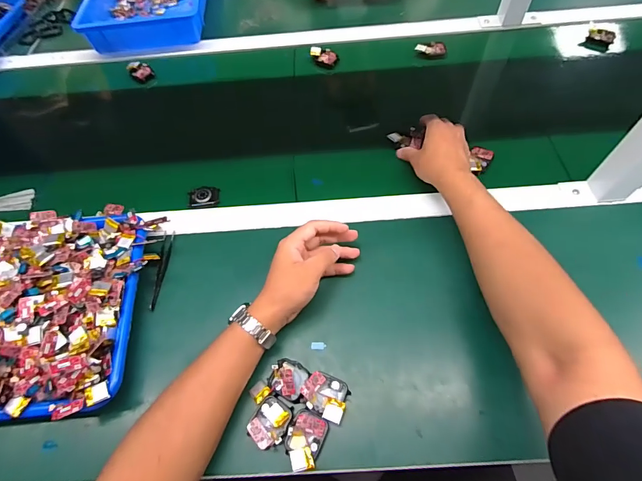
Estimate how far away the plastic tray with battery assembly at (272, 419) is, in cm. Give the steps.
Edge pixels: (284, 403), (256, 445)
Physical span across the line of sight ~ 5.5 cm
Apparent span = sqrt((284 - 256)**2 + (445 - 403)**2) = 50 px
Focal length ~ 360 px
Depth = focal length * physical span / apparent span = 360 * 5.5 / 50 = 39.6 cm
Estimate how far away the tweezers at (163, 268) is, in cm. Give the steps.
Edge pixels: (169, 235), (151, 311)
Physical span across the line of sight ~ 10.7 cm
Apparent span = sqrt((169 - 151)**2 + (311 - 235)**2) = 78 px
Depth = focal length * physical span / apparent span = 360 * 10.7 / 78 = 49.4 cm
